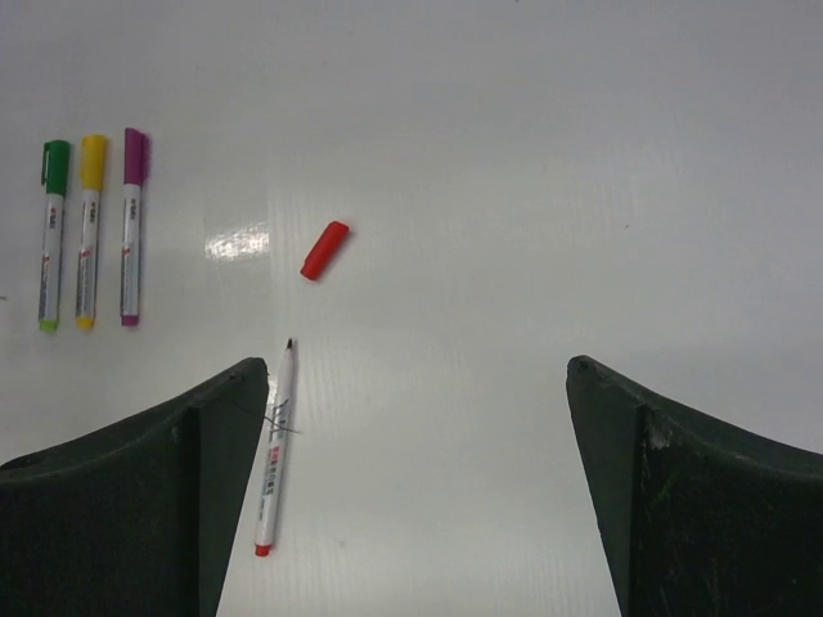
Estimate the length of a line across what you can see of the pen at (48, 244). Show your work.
Physical size ≈ 13.9 cm
Edge pixels: (43, 331), (56, 141)
Apparent size = sqrt((56 - 43)^2 + (331 - 141)^2) = 190 px
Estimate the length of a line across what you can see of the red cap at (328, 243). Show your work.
Physical size ≈ 4.1 cm
Edge pixels: (306, 277), (341, 224)
Apparent size = sqrt((341 - 306)^2 + (277 - 224)^2) = 64 px
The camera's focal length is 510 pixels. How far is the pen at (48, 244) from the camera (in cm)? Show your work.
Distance from the camera = focal length * physical size / apparent size = 510 * 13.9 / 190 = 37.3 cm
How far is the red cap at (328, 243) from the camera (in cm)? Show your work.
Distance from the camera = focal length * physical size / apparent size = 510 * 4.1 / 64 = 32.7 cm
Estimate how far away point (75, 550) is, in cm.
6.7
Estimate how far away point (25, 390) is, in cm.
35.8
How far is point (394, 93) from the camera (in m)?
0.330
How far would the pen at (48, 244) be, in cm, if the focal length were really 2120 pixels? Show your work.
Distance from the camera = focal length * physical size / apparent size = 2120 * 13.9 / 190 = 155.1 cm
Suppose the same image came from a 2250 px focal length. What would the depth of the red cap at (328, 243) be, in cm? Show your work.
Distance from the camera = focal length * physical size / apparent size = 2250 * 4.1 / 64 = 144.1 cm
